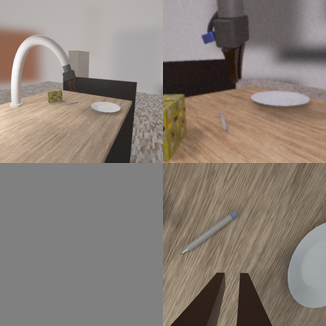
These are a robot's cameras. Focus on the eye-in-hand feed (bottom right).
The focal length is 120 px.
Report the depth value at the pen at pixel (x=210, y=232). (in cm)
Close to 19.1 centimeters.
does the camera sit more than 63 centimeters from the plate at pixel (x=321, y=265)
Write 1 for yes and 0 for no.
0
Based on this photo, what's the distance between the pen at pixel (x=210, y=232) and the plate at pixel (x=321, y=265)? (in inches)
Somewhere around 10.5 inches.
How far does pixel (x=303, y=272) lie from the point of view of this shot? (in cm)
27.4 centimeters.
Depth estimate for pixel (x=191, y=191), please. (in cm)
Estimated at 18.1 centimeters.
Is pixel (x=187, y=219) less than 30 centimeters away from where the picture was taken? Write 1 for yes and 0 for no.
1
